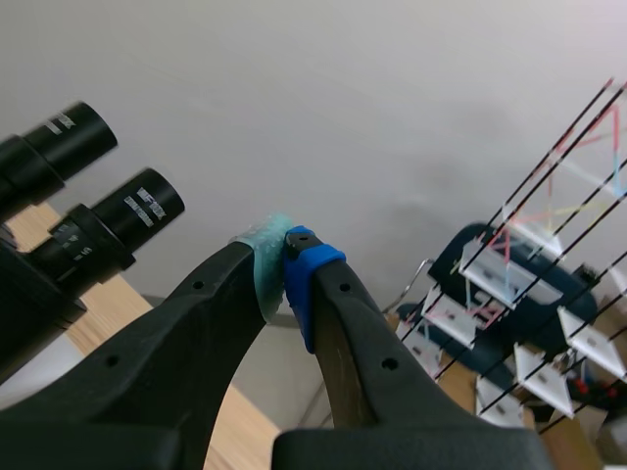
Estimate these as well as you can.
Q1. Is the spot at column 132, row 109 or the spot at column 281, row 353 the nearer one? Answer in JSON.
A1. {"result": "spot at column 132, row 109"}

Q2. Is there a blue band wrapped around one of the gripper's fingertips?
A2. Yes, one of the fingertips has a blue band around it.

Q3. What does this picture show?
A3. It shows a black gripper with teal and blue fingertips in front of a grey wall, with black eyepiece-like cylinders on the left and a structure of thin rods and white plates on the right.

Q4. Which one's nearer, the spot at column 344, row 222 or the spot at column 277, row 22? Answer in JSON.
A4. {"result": "spot at column 277, row 22"}

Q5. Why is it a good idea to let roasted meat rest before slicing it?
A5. Resting helps the meat hold on to its juices when it is cut.

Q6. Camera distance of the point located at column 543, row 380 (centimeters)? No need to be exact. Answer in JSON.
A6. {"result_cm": 103}

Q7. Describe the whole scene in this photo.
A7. A dark two-fingered gripper reaches up from the bottom edge, with one fingertip covered in teal material and the other in blue. On the left are two black cylinders that look like microscope eyepieces, near a light wooden surface. On the right, thin dark rods and small white plates stand in front of a plain grey wall, with a dark blue object behind them.

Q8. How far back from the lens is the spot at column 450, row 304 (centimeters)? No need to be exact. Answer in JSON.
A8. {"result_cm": 117}

